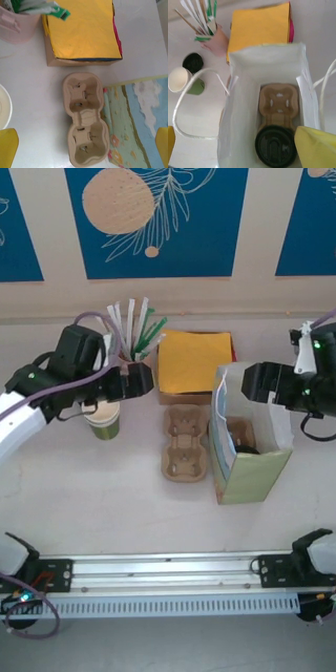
So is the black-lidded paper coffee cup at (276, 146) left of the fingers, or right of them? Right.
How far would my fingertips travel in a straight line to get to the white paper bag at (240, 105)? About 7.9in.
Is the gripper going to be short of the black-lidded paper coffee cup at (276, 146) even after moving 2.6in in the direction it points? Yes or no? Yes.
by how far is the black-lidded paper coffee cup at (276, 146) above or below the gripper axis in the wrist cam image Down by 6.9in.
